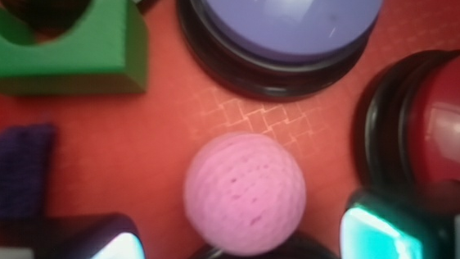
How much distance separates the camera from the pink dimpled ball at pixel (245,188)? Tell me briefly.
The camera is separated from the pink dimpled ball at pixel (245,188) by 8.2 cm.
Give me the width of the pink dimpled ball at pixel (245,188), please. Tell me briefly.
The real-world width of the pink dimpled ball at pixel (245,188) is close to 4.0 cm.
